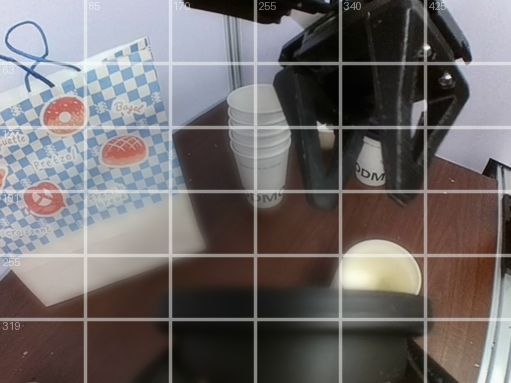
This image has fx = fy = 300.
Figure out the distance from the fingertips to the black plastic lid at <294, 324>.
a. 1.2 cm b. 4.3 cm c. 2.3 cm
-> b. 4.3 cm
